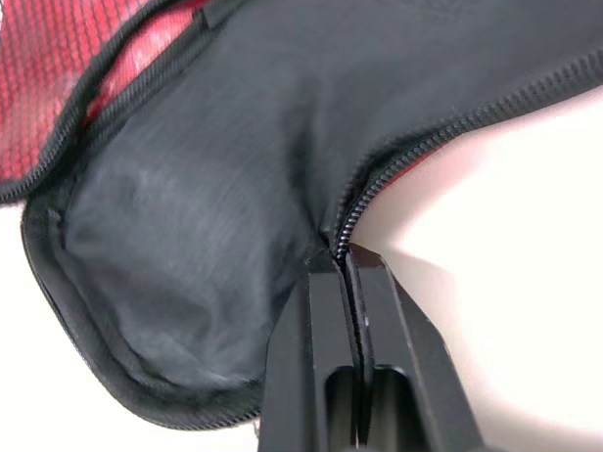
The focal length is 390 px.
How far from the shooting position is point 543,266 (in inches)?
3.62

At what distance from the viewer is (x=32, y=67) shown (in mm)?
139

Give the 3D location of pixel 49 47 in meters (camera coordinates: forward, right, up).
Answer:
(0.138, -0.092, 0.065)

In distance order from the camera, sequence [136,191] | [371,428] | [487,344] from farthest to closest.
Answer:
[136,191] > [487,344] > [371,428]

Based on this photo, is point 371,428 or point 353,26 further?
point 353,26

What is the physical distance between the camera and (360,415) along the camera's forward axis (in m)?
0.07

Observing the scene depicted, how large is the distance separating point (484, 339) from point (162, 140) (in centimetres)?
10.7

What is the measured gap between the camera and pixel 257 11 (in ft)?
0.42

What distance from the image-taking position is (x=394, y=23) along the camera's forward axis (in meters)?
0.11

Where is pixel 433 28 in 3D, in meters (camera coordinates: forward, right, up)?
(0.103, 0.036, 0.053)

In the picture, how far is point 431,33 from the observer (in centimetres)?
10.3

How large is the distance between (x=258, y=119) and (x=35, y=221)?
0.273ft

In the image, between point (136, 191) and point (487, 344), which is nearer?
point (487, 344)

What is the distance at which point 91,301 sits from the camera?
0.367 feet

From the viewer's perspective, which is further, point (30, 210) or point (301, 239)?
point (30, 210)

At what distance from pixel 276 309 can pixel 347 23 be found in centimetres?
8.6

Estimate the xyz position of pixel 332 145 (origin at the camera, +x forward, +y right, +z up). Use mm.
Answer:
(102, 8, 21)

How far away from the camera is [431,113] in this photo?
0.297 feet

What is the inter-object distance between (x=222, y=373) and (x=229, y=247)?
0.103 feet

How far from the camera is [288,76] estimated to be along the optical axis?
114mm

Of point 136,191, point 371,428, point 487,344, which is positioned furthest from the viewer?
point 136,191

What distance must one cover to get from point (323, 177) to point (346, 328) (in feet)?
0.15
